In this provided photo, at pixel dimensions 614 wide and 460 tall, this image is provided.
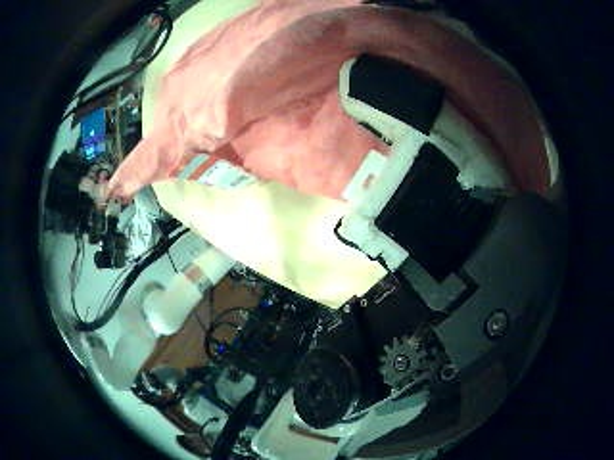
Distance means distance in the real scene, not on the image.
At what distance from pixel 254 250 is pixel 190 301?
0.226 meters

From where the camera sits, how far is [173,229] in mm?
1130

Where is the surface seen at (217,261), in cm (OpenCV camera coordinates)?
(-23.9, 10.0, 36.6)

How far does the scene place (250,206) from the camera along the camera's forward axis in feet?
0.752

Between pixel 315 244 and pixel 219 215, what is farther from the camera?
pixel 219 215

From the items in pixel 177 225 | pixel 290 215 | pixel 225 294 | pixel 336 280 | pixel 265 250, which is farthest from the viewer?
pixel 225 294

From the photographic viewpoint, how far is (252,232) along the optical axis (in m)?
0.266

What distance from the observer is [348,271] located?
21.9 cm

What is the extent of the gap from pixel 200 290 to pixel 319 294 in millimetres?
302

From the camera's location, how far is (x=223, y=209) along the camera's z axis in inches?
10.52

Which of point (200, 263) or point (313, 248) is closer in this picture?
point (313, 248)

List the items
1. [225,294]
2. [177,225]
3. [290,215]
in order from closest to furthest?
[290,215]
[177,225]
[225,294]

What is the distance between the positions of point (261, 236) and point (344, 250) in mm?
148

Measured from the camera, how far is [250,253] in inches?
12.27

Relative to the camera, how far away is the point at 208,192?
0.259 m

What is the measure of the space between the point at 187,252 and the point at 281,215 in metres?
2.108

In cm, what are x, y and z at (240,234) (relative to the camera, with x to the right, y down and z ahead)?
(-12.8, 1.8, 28.6)

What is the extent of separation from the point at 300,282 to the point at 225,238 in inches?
8.08

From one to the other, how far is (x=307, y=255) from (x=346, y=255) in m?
0.064

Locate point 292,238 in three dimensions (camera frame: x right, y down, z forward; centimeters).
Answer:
(-1.6, 2.0, 23.0)

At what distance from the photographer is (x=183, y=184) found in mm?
290

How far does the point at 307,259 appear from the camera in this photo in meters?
0.242

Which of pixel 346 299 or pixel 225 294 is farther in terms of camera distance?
pixel 225 294
